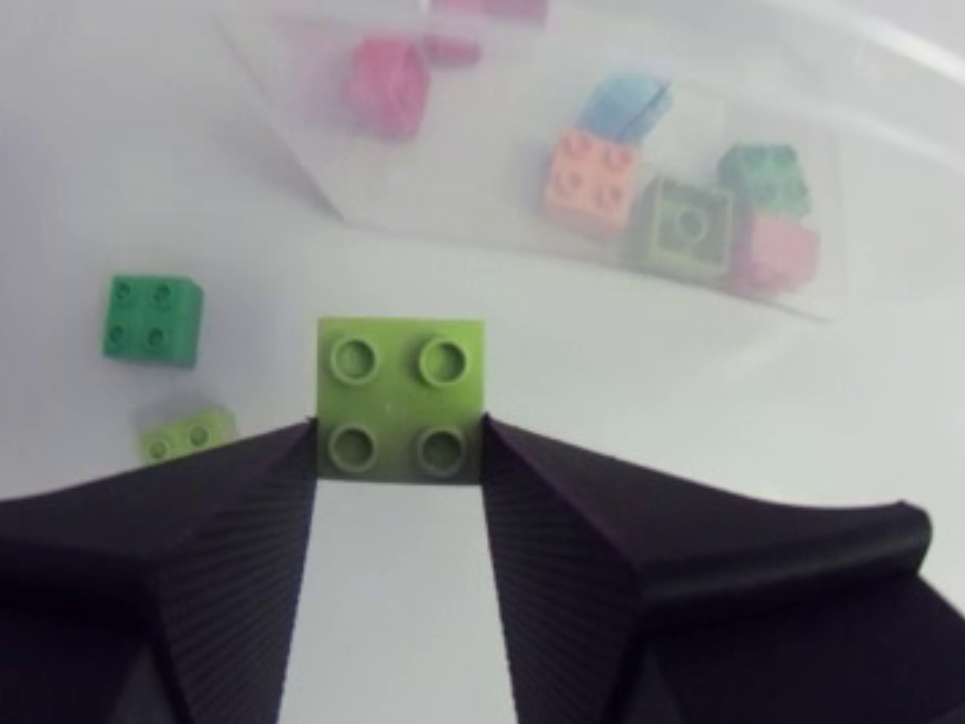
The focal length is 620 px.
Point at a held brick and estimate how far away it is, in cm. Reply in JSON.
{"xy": [402, 397], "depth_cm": 10.6}
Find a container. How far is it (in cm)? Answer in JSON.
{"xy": [866, 117], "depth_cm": 7.5}
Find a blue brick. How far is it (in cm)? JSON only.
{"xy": [624, 98], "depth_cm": 10.2}
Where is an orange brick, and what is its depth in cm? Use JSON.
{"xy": [586, 172], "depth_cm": 14.6}
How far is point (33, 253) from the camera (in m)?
0.239
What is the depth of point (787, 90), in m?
0.076
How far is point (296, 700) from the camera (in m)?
0.185
